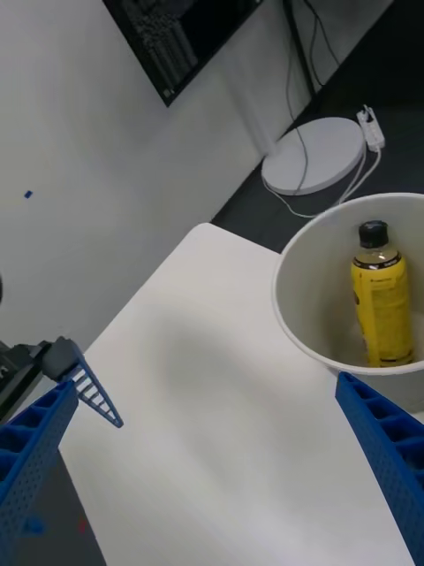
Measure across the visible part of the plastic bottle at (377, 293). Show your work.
Actual size ≈ 6.1 cm
Opposite edges: (355, 296), (408, 290)
Size in the image = √((408 − 355)² + (296 − 290)²) = 53 px
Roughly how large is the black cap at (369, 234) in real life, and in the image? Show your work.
Actual size ≈ 2.9 cm
Opposite edges: (360, 235), (387, 233)
Size in the image = √((387 − 360)² + (235 − 233)²) = 27 px
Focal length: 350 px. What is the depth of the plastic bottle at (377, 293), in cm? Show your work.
Depth = focal length × actual size / size in the image = 350 × 6.1 / 53 = 40.3 cm
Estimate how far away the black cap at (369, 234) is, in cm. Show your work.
Depth = focal length × actual size / size in the image = 350 × 2.9 / 27 = 37.6 cm
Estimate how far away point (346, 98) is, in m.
2.131
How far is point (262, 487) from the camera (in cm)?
49.7
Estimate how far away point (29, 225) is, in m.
1.428
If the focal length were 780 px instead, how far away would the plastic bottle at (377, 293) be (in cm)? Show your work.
Depth = focal length × actual size / size in the image = 780 × 6.1 / 53 = 89.8 cm
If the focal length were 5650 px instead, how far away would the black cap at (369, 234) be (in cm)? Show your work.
Depth = focal length × actual size / size in the image = 5650 × 2.9 / 27 = 606.9 cm
